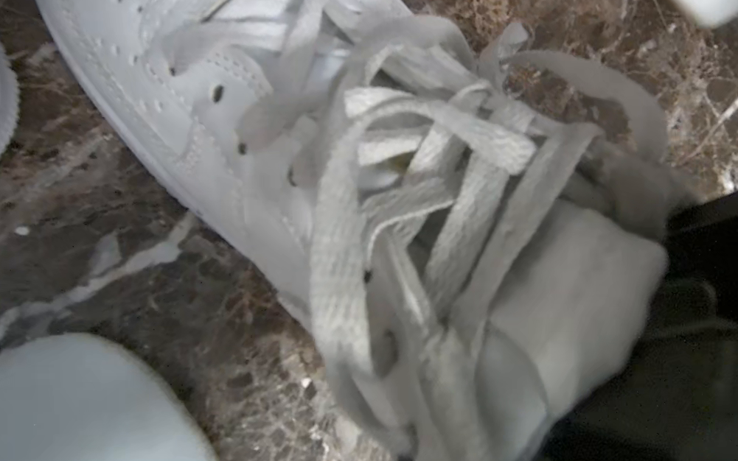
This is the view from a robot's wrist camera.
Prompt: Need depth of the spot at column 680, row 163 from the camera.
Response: 220 millimetres

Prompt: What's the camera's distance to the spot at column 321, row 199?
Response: 87 millimetres

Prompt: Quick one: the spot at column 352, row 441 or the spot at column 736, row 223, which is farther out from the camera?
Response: the spot at column 352, row 441

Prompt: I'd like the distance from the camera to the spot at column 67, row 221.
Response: 177 millimetres

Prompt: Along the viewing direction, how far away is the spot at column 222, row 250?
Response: 182 millimetres

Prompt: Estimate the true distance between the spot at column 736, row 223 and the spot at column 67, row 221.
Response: 189 millimetres

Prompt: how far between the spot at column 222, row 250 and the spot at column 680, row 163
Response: 207 millimetres

